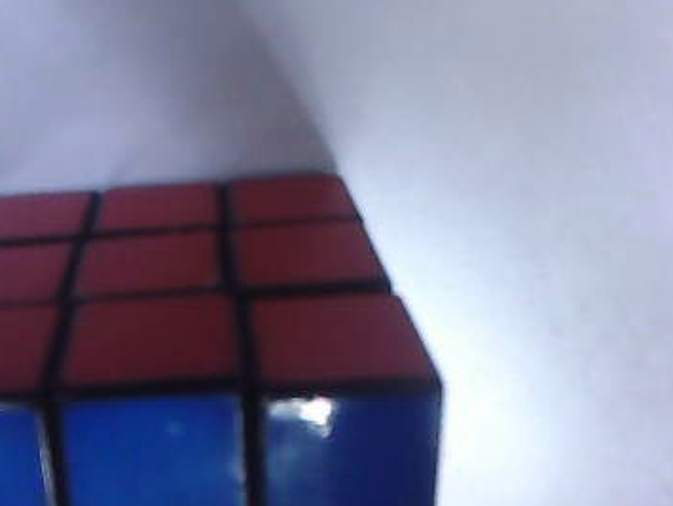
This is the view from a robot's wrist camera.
In this image, the depth of the spot at pixel <222, 287> is roughly 0.102 meters.
A straight line from the spot at pixel <2, 232> to the cube located at <156, 404> would be 0.046 meters long.
Seen from the camera, of the spot at pixel <16, 478> and the spot at pixel <2, 232> the further one is the spot at pixel <2, 232>.
Going straight from the spot at pixel <16, 478> to the spot at pixel <457, 88> covers 0.085 meters.
